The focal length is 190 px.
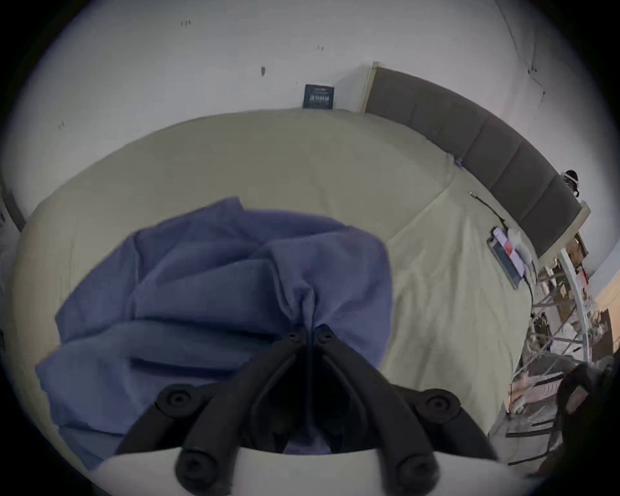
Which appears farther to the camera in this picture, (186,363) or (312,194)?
(312,194)

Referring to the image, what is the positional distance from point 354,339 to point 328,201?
196 mm

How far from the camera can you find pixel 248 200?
0.242 meters

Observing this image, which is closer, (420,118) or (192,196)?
(192,196)

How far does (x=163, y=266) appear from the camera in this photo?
14.9cm

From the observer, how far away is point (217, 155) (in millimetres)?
315

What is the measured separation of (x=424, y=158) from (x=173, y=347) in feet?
2.294

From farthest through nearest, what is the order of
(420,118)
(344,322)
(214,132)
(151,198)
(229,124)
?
(420,118)
(229,124)
(214,132)
(151,198)
(344,322)

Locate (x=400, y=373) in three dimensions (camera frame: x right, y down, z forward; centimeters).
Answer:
(8.8, 12.3, 14.0)

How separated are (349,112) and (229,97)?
57.3cm

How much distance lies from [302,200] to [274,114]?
562 mm

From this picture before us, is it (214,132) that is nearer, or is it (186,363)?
(186,363)

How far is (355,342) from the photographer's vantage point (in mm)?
121

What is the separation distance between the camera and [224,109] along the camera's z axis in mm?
598

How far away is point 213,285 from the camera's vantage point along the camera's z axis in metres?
0.143

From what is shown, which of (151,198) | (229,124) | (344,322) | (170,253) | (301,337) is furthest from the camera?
(229,124)

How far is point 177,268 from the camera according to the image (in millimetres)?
153

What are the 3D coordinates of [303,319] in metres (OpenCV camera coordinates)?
(-0.004, 0.047, 0.115)

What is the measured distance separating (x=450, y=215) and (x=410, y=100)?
2.242ft

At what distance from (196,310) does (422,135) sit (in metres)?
0.925

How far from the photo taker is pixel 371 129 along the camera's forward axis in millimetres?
563

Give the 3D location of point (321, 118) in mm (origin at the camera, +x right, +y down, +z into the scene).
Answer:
(40, -477, 575)

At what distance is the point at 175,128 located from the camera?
45.7cm
